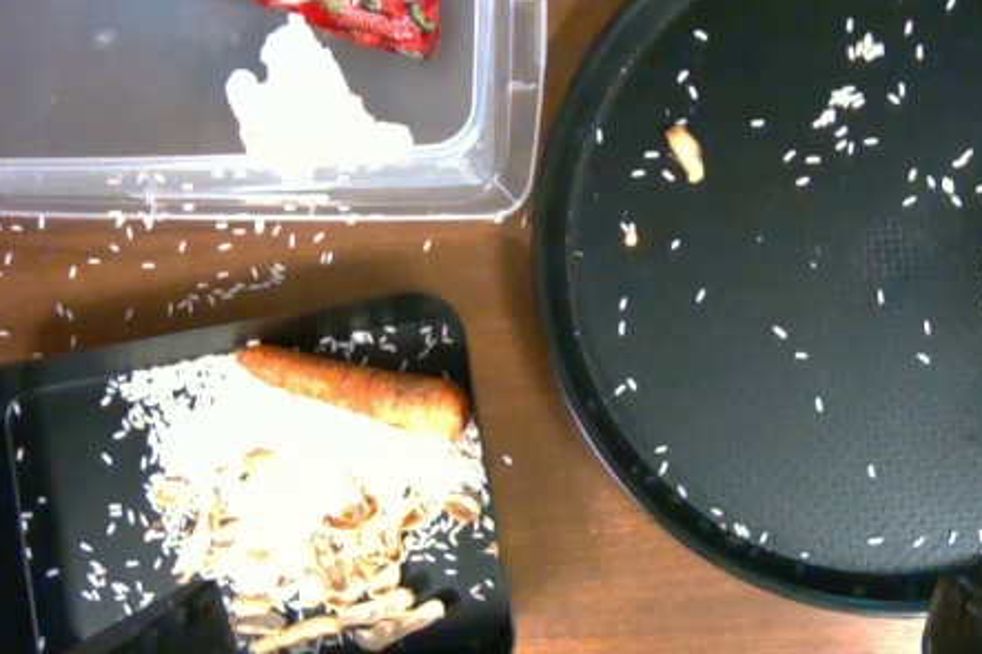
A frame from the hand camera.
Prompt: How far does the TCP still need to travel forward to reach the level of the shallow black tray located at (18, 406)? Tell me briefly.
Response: The shallow black tray located at (18, 406): 25.7 centimetres.

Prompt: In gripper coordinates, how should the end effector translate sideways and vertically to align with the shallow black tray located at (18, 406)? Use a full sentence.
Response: The gripper should go 30.0 centimetres to the left and 11.5 centimetres down.

